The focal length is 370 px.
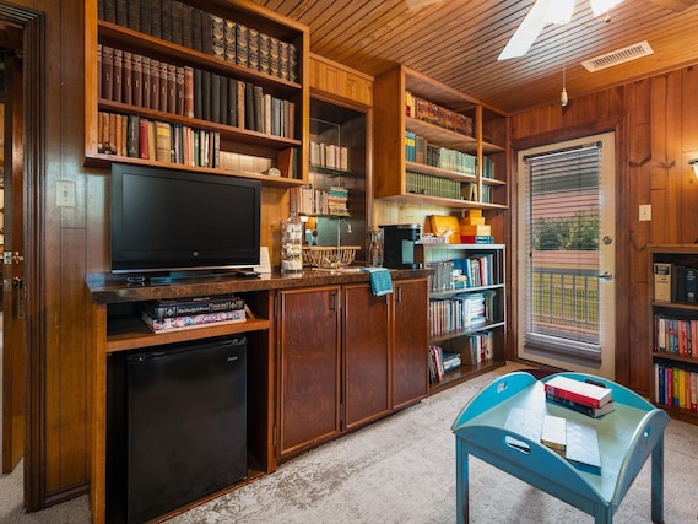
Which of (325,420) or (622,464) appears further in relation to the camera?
(325,420)

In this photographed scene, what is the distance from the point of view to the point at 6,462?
6.62 feet

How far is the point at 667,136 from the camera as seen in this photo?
9.03 feet

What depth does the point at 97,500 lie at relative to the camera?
149 cm

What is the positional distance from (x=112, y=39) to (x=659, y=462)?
10.1 ft

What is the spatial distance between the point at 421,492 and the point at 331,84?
264cm

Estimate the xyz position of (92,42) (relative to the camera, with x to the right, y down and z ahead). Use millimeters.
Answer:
(-1094, -940, 1647)

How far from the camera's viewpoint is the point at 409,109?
116 inches

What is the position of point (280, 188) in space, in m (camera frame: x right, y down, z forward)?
(-0.46, -0.49, 2.52)

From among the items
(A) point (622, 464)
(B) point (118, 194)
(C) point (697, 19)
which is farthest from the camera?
(C) point (697, 19)

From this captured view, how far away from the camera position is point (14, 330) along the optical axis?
79.2 inches

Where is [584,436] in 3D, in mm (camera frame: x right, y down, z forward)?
(867, 640, 1333)

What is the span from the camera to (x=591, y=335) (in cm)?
321

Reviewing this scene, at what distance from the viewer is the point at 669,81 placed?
8.99 feet

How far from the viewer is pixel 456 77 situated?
3.00m

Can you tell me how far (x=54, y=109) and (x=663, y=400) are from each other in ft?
13.3

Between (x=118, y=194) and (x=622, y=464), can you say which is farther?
(x=118, y=194)

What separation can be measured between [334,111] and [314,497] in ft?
8.37

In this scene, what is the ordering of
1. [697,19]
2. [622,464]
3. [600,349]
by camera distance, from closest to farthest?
[622,464] → [697,19] → [600,349]

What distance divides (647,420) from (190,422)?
178cm

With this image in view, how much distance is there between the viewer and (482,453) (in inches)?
52.3

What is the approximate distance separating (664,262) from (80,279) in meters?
3.81

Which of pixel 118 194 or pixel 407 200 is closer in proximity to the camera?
pixel 118 194
